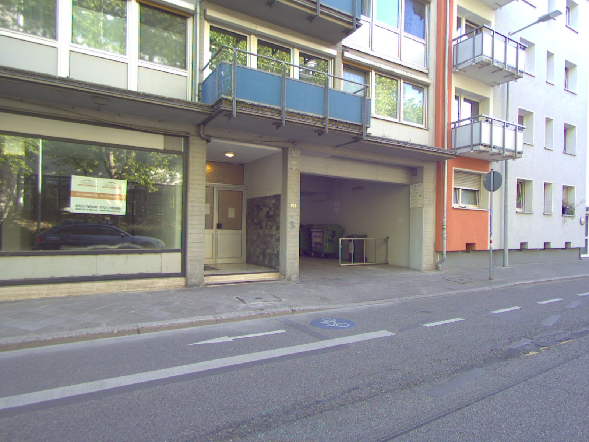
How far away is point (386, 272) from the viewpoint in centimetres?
1123

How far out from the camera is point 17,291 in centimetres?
652

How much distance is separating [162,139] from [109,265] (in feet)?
9.24

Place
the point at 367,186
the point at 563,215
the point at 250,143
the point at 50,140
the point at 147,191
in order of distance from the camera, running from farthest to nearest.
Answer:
1. the point at 563,215
2. the point at 367,186
3. the point at 147,191
4. the point at 250,143
5. the point at 50,140

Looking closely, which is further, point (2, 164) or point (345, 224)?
point (345, 224)

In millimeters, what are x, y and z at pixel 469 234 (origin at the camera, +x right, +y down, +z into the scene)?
(6337, 478, 13340)

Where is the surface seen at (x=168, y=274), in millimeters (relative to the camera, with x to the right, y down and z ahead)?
(-2807, 1156, 8003)

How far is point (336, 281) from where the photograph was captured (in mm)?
9264

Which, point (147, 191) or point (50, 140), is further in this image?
point (147, 191)

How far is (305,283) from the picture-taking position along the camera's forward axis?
352 inches

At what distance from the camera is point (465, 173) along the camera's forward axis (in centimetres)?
1371

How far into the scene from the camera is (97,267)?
23.7ft

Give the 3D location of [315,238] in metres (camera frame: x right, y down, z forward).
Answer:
(0.90, 0.72, 15.64)

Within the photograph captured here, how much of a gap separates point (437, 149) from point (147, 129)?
26.9 feet

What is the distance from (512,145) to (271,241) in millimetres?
9124

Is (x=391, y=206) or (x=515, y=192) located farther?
(x=515, y=192)

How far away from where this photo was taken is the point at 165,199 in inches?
369

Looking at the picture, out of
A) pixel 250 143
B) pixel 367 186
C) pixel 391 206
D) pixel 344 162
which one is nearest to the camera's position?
pixel 250 143

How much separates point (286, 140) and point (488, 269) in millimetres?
8253

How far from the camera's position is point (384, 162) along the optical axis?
12.1m

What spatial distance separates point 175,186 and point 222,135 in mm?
1644

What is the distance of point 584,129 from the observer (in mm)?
18311

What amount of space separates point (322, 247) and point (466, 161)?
6.28 meters
